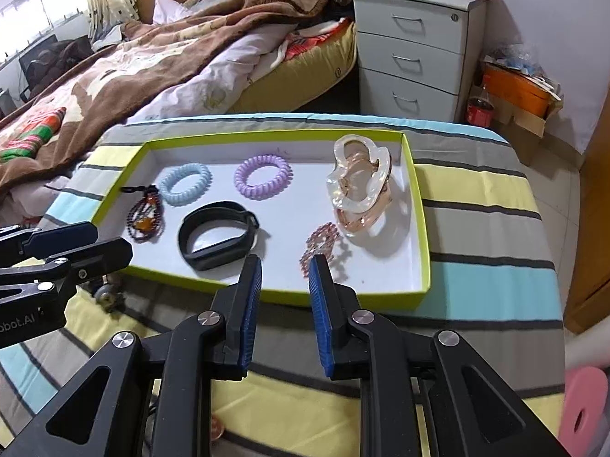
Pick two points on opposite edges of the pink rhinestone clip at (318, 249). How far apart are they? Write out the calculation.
Actual span ≈ 2.1 cm
Edge pixels: (306, 245), (332, 255)
Span in pixels = √((332 − 306)² + (255 − 245)²) = 28 px
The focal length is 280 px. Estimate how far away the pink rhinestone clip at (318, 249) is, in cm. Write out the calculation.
Distance = focal length × actual span ÷ span in pixels = 280 × 2.1 ÷ 28 = 21.0 cm
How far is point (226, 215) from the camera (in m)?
0.229
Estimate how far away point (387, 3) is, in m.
0.681
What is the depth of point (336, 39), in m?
0.857
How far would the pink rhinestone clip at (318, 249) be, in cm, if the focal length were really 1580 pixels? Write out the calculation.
Distance = focal length × actual span ÷ span in pixels = 1580 × 2.1 ÷ 28 = 118.5 cm
